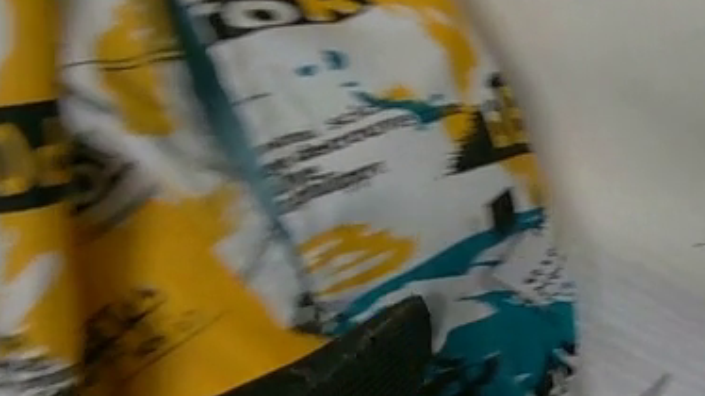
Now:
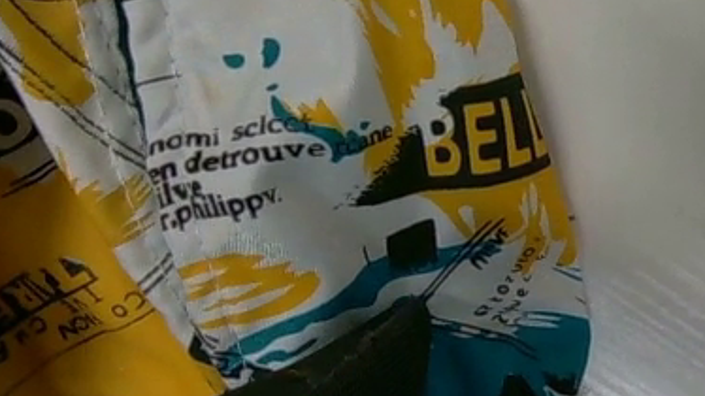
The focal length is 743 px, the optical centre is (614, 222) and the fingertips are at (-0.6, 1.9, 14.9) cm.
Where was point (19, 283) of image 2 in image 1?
[102, 316]
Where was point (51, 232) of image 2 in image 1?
[128, 264]
